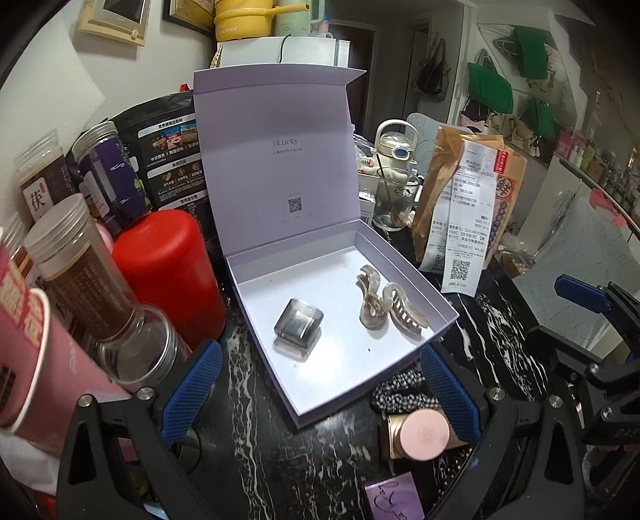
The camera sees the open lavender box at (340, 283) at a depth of 36.2 centimetres.
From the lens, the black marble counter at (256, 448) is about 19.9 centimetres away.
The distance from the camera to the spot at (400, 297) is 30.5 centimetres.
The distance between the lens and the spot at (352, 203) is 37.4 centimetres.
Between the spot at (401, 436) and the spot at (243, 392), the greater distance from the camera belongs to the spot at (243, 392).
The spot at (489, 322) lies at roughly 32.3 centimetres from the camera.
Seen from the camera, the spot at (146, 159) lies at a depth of 21.4 centimetres.
